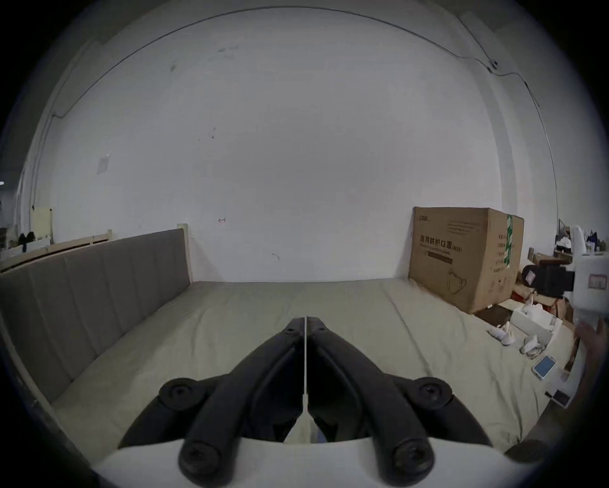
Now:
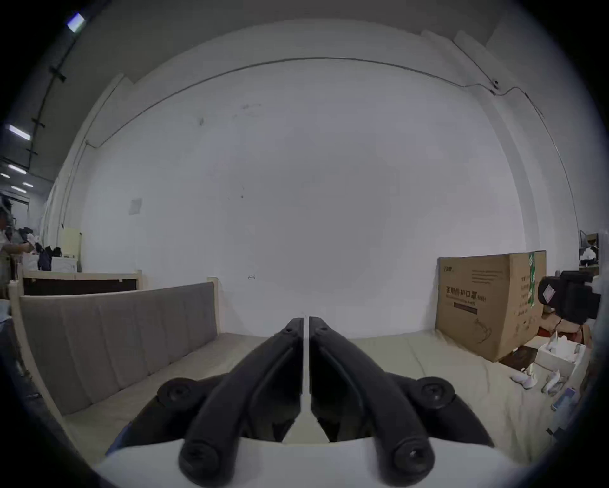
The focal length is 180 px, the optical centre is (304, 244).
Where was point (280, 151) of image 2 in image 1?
[254, 91]
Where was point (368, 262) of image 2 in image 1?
[342, 204]
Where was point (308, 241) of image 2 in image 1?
[281, 181]
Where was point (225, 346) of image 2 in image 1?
[198, 295]
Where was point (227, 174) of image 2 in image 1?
[197, 116]
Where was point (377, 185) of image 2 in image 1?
[356, 129]
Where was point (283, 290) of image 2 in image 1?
[255, 232]
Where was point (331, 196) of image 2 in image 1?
[307, 136]
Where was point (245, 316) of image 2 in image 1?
[217, 262]
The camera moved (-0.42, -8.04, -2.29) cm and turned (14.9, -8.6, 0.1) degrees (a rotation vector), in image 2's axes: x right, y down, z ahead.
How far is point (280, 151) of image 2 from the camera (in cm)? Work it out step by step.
Match in image 1: (254, 91)
Lens distortion: too large to triangulate
Estimated depth ≈ 119.8 cm
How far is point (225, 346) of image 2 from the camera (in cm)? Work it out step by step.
Match in image 1: (198, 295)
Lens distortion: too large to triangulate
Estimated depth ≈ 88.0 cm
